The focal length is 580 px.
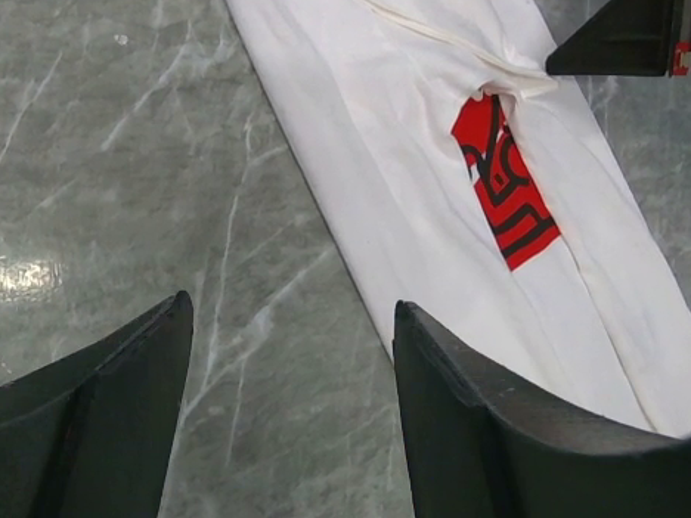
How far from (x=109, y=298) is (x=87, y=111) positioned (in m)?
0.103

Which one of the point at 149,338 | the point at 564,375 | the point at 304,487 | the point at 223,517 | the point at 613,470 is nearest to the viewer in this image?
the point at 613,470

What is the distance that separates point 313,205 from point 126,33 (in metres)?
0.148

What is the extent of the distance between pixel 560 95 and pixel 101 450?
18.12 inches

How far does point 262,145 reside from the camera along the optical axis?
34.9 centimetres

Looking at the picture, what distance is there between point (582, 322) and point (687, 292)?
13.8 cm

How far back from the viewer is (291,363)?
0.339m

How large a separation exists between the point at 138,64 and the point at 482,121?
246 mm

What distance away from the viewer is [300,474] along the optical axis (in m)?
0.333

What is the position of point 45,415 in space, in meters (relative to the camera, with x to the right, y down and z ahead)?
(-0.039, 0.020, 0.073)

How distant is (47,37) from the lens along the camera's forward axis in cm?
29.9

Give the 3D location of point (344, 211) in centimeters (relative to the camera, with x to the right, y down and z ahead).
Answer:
(-0.1, -3.0, 36.2)

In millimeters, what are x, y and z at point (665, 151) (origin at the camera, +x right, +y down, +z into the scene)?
(288, -98, 532)

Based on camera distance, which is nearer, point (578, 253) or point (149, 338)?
point (149, 338)

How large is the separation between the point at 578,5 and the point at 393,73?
22.8 cm

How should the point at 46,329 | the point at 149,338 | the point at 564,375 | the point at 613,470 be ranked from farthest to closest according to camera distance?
the point at 564,375
the point at 46,329
the point at 149,338
the point at 613,470

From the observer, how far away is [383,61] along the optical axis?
386mm

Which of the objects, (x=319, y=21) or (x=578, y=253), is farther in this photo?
(x=578, y=253)

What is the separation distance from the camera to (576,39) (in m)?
0.403

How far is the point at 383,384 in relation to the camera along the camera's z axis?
366mm

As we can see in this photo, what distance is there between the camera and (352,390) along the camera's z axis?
1.166ft

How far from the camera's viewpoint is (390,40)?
0.391 metres

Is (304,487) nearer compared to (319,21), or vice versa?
(304,487)
